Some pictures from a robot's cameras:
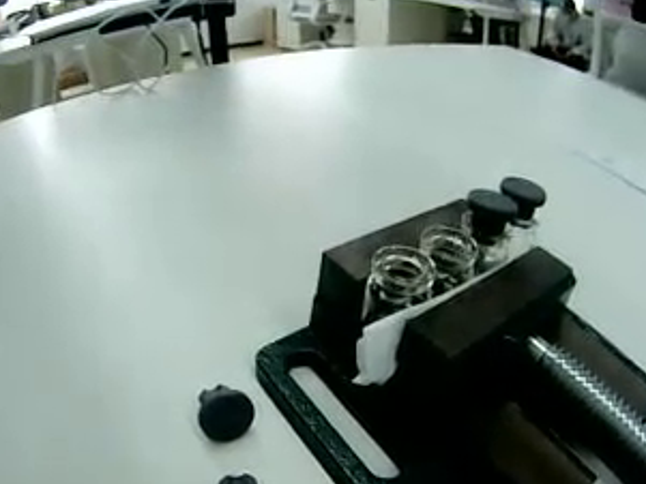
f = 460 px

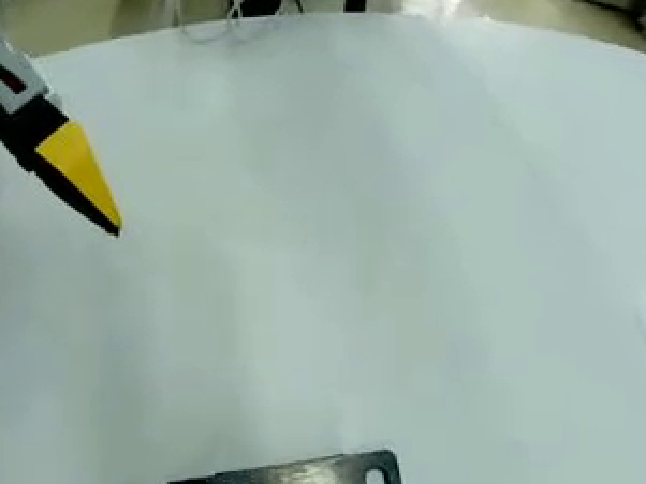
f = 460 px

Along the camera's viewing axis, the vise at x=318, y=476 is 20.2 centimetres out.
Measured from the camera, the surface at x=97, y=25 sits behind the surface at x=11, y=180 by 151.1 centimetres.
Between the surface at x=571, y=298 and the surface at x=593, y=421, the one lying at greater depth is the surface at x=571, y=298.
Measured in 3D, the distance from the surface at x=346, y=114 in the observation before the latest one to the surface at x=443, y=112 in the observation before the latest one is 10.7 centimetres.
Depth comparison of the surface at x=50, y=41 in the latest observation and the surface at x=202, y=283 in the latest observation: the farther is the surface at x=50, y=41 in the latest observation.
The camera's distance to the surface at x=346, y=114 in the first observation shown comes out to 42.5 centimetres.
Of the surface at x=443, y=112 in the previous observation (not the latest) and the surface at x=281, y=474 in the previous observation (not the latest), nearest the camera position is the surface at x=281, y=474 in the previous observation (not the latest).
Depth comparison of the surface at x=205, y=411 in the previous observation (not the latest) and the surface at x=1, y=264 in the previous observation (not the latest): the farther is the surface at x=1, y=264 in the previous observation (not the latest).
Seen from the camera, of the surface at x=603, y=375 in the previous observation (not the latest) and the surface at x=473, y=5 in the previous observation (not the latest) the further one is the surface at x=473, y=5 in the previous observation (not the latest).
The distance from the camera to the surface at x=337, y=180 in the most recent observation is 37.3 centimetres.
